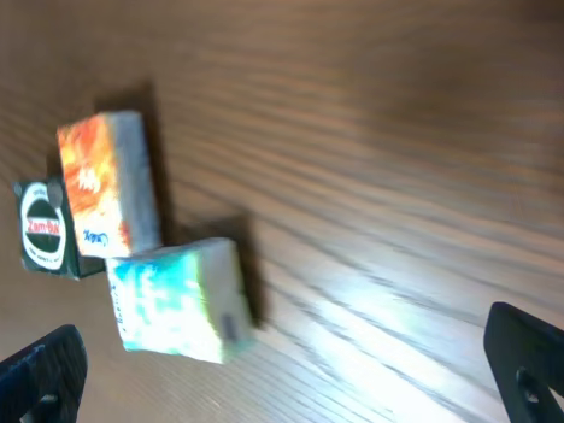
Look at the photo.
Measure the sideways offset of the pale green packet near (176, 285) from the jaws.
a) 1.7 inches right
b) 1.7 inches left
Answer: b)
how far till the fingertips are even with the pale green packet near (176, 285)
a) 2.7 inches
b) 7.4 inches
c) 4.5 inches
Answer: a)
